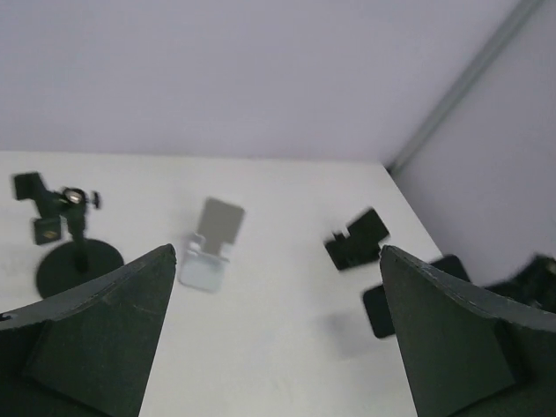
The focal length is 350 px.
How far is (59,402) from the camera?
7.4cm

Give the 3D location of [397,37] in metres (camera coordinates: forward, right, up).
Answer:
(0.652, 0.227, 0.323)

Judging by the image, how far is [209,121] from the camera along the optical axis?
2.184 ft

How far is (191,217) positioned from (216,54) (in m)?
0.279

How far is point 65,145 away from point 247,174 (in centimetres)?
33.9

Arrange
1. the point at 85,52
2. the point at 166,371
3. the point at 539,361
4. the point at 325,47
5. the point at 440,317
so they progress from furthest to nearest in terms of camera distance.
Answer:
the point at 325,47
the point at 85,52
the point at 166,371
the point at 440,317
the point at 539,361

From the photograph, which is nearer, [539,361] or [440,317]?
[539,361]

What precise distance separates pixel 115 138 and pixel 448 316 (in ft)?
2.151

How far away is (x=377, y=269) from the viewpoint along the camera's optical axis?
2.311ft

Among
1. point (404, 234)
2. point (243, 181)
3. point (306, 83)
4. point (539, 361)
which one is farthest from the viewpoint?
point (404, 234)

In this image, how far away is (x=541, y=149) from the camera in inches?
26.30

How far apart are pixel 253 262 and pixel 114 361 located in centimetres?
51.5

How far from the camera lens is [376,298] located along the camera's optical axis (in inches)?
19.12

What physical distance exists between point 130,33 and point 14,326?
1.763 feet

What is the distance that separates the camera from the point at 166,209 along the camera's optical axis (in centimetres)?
61.7

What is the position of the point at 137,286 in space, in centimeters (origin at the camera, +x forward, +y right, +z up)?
(11.2, -4.5, -2.5)

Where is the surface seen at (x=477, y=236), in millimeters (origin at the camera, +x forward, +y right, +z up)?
(787, 460, -65)

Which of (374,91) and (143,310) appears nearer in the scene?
(143,310)

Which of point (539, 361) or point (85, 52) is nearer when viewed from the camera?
point (539, 361)

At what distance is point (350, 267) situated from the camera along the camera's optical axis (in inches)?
26.37

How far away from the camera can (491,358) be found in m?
0.071

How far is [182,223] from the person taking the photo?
23.96 inches

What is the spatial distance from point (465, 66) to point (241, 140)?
532 millimetres
